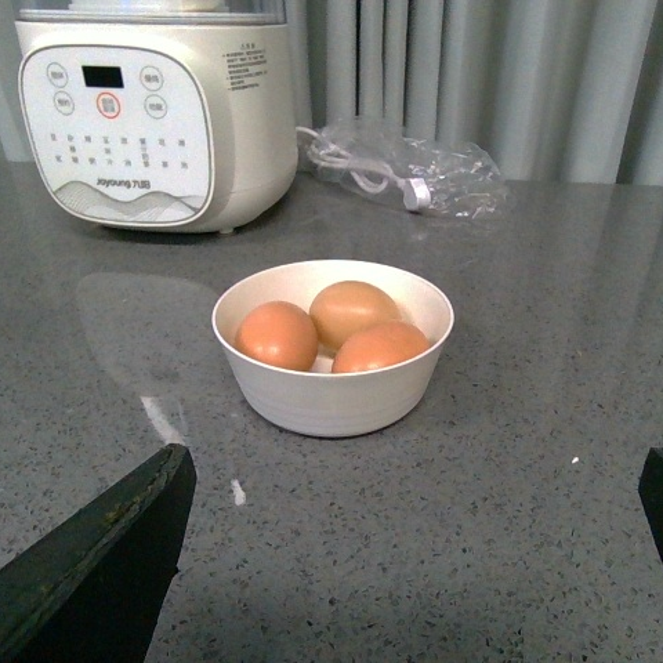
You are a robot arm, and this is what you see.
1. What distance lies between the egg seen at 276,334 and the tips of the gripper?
approximately 17.7 centimeters
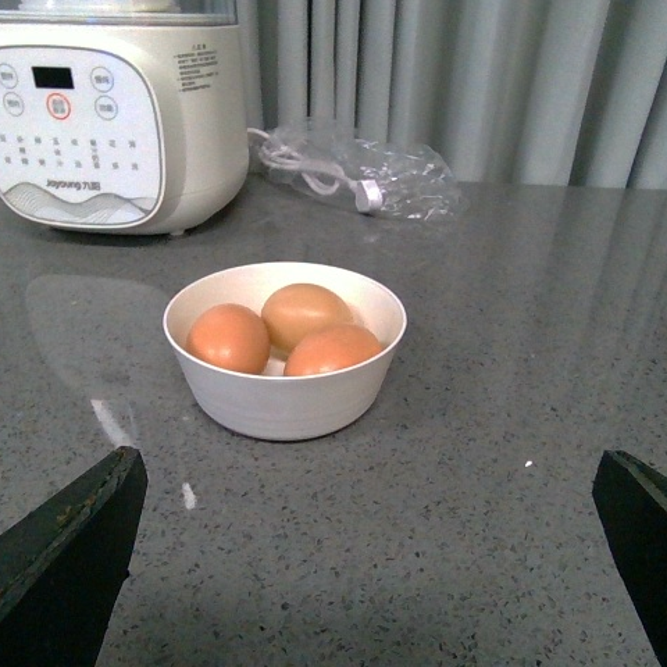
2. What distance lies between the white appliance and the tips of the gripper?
approximately 39.0 centimeters
